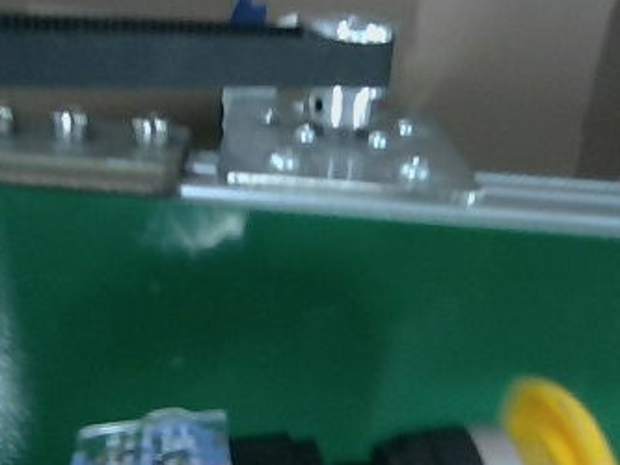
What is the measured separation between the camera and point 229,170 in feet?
0.518

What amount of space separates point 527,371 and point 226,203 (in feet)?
0.217

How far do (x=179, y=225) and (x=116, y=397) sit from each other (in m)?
0.038

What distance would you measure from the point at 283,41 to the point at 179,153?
0.104 feet

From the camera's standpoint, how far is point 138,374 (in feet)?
0.541

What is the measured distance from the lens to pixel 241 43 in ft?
0.541

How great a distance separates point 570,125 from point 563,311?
0.252ft

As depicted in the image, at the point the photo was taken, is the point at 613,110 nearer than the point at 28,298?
No

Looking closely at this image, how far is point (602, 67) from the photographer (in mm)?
219

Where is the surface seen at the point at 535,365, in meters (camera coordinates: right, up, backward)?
(0.042, -0.025, -0.168)

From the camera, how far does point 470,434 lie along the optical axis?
0.463ft

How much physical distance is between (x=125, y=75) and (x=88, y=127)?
1.2 cm

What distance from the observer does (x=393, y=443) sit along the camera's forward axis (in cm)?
14.1

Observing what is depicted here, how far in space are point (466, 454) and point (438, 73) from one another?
4.34 inches

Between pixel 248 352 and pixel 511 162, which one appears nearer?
pixel 248 352

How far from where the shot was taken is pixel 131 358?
0.163 metres

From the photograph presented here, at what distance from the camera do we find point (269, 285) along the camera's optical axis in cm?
15.9

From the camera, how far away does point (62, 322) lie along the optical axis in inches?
6.30

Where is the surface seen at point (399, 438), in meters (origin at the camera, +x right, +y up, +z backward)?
(0.014, -0.033, -0.142)

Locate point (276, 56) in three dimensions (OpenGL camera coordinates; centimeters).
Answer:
(-0.7, 3.5, -16.8)

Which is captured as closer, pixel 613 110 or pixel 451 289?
pixel 451 289
